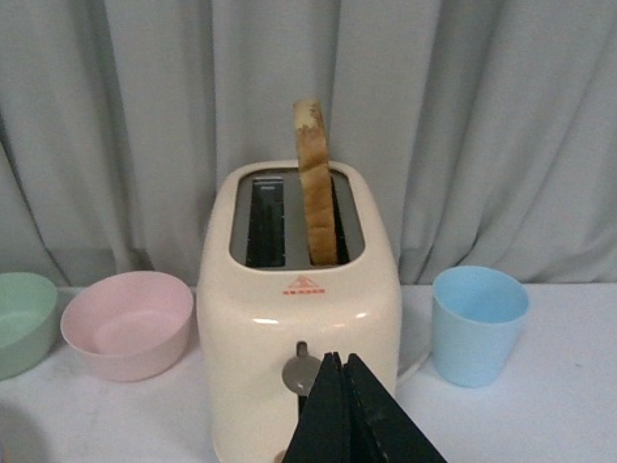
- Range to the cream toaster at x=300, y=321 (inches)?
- around 11.1 in
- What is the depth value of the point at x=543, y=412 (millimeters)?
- around 427 mm
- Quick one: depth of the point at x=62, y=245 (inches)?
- around 19.8 in
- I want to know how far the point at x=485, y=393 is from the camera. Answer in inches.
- around 17.4 in
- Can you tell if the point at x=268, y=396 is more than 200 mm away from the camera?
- yes
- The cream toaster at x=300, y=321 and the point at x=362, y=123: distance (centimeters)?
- around 20.2 cm
